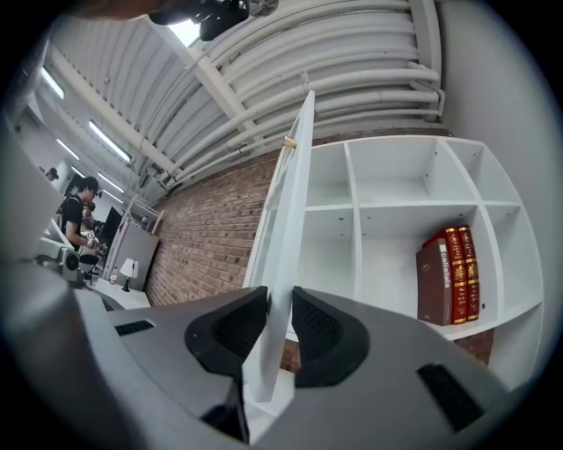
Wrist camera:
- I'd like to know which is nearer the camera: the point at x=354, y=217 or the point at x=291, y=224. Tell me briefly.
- Looks like the point at x=291, y=224.
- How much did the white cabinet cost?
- The photo can't tell us what the cabinet cost.
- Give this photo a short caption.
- A gripper holds the edge of an open white cabinet door in a room with a brick wall.
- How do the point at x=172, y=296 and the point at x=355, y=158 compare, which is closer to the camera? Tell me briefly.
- The point at x=355, y=158 is nearer the lens.
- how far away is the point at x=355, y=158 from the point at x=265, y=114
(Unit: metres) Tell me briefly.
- Roughly 1.250 metres in a straight line.
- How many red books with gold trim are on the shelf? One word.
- Two
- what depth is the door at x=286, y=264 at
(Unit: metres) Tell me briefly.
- I'd estimate 0.118 metres.
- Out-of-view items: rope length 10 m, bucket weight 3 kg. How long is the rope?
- The rope is 10 m long.
